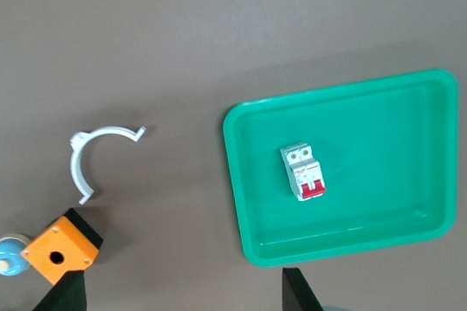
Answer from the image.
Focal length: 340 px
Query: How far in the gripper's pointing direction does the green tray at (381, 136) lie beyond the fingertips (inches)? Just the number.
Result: 13.6
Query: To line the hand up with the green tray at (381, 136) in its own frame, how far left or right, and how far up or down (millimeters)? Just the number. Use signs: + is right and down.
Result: (281, -45)
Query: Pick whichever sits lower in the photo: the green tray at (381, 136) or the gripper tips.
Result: the gripper tips
